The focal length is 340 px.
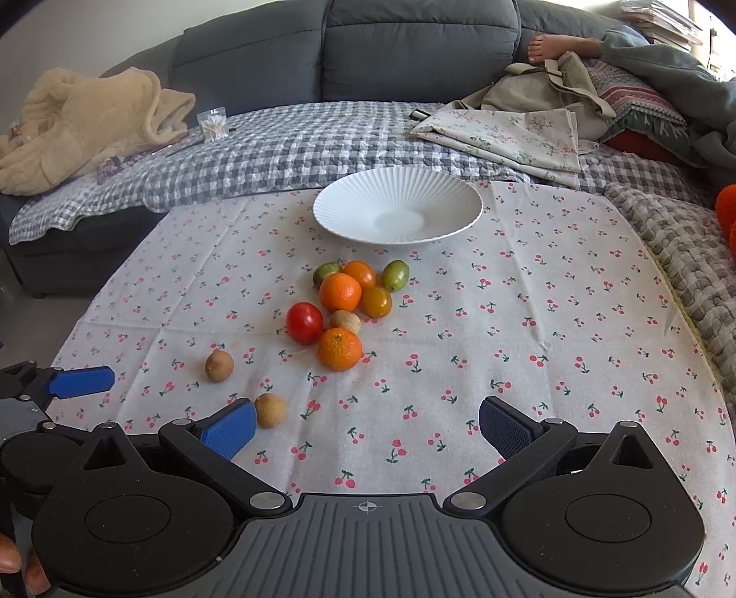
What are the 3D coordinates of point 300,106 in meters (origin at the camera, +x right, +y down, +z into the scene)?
(-0.203, -0.622, 0.858)

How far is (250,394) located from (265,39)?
1124 millimetres

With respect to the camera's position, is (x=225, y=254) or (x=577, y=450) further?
(x=225, y=254)

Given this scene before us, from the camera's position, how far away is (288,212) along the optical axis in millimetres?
497

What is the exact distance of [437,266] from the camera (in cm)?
38.2

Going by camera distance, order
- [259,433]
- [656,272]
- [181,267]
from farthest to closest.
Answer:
[181,267] > [656,272] > [259,433]

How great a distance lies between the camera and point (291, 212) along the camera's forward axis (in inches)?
19.51

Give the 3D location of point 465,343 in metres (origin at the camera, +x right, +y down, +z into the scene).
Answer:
(0.085, 0.023, 0.295)

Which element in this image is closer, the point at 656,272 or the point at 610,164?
the point at 656,272

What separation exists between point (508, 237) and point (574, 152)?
26.7 cm

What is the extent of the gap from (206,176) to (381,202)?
1.171ft

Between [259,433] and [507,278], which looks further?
[507,278]

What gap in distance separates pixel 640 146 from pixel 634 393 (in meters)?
0.618

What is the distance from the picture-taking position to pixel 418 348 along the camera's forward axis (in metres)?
0.298

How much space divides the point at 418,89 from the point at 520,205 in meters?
0.595

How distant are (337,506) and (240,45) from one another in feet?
4.210

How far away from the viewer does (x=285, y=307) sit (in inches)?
13.77

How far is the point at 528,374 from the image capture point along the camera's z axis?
26.8 centimetres

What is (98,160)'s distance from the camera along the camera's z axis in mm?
815

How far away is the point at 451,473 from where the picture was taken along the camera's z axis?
0.713ft

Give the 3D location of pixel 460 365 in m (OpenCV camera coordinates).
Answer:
(0.077, 0.040, 0.281)

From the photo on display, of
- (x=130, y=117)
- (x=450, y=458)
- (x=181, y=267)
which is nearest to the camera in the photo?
(x=450, y=458)

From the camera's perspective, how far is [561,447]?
71 millimetres
